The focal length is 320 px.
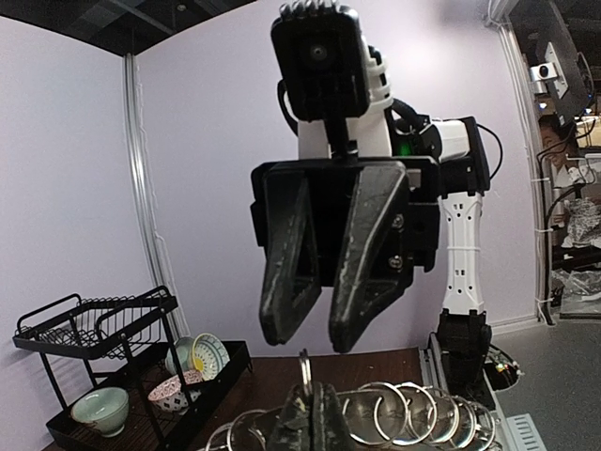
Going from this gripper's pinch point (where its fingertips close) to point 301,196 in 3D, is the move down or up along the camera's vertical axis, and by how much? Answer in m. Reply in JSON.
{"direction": "up", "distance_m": 0.068}

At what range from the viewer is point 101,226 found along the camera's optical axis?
695 millimetres

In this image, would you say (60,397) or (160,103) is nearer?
(60,397)

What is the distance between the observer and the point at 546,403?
352mm

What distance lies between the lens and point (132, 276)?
785mm

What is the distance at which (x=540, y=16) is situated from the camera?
438 mm

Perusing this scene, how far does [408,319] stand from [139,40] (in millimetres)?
3402

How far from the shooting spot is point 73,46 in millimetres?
580

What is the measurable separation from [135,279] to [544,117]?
3.657ft

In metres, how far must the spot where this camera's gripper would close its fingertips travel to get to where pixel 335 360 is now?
0.644

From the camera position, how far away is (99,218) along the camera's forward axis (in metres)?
0.689

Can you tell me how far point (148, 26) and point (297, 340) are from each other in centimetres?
311.1

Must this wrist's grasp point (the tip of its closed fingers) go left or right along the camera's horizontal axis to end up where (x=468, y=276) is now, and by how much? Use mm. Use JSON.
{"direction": "right", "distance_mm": 243}

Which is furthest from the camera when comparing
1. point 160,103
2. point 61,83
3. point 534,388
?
point 160,103

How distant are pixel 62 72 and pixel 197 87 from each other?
1.247 ft

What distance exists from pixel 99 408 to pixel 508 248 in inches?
36.32

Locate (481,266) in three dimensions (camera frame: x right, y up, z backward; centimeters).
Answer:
(39.1, -7.2, -64.7)

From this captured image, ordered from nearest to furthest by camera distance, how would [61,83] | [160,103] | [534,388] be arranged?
[534,388] < [61,83] < [160,103]

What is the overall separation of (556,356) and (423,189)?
577 mm

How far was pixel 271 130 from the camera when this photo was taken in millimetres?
724

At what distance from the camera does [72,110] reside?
23.83 inches

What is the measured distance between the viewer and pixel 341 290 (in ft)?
0.323

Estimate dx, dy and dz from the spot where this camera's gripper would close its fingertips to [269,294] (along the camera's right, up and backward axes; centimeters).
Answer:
(-1.4, 3.3, -0.8)

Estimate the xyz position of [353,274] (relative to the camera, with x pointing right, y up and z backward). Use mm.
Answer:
(14, -13, -102)

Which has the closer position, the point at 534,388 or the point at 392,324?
the point at 534,388

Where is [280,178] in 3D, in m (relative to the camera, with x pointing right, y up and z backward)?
(-0.014, 0.026, -0.146)

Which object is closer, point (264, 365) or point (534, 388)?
point (534, 388)
